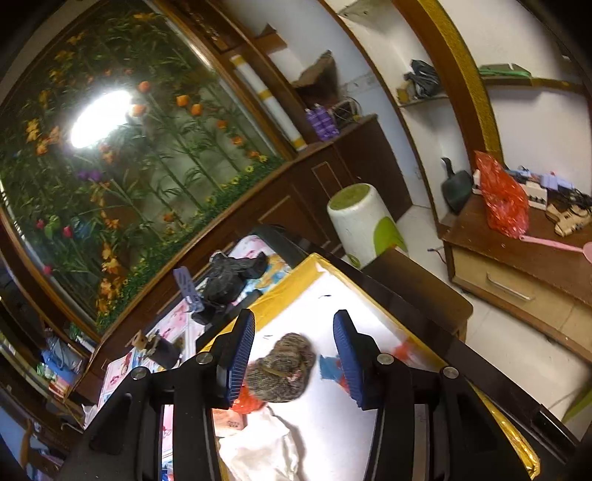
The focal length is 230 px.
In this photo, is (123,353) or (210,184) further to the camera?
(210,184)

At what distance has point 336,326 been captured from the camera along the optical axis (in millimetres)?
113

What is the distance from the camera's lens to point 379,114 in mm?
1149

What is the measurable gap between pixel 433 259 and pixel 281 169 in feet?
3.314

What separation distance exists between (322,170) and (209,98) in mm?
822

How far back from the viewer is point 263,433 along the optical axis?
176 mm

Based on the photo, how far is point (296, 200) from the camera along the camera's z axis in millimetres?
1352

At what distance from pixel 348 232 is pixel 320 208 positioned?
402mm

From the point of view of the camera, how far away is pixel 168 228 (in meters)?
1.199

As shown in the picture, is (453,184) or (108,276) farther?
(108,276)

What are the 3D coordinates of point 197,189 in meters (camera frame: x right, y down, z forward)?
(-0.555, -0.390, 1.218)

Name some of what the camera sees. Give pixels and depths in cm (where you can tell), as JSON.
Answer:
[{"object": "grey scrubber ball", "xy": [283, 368], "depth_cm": 18.9}, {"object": "white-green bin", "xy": [361, 226], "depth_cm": 103.0}, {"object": "wooden cabinet", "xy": [518, 259]}]

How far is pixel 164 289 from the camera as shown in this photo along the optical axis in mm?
1193

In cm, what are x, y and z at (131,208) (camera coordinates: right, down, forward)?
(-93.9, -27.7, 106.4)

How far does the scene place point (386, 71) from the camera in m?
0.680

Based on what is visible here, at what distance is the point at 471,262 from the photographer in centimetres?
66.4

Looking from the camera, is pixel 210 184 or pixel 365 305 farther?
pixel 210 184

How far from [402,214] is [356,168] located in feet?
1.800
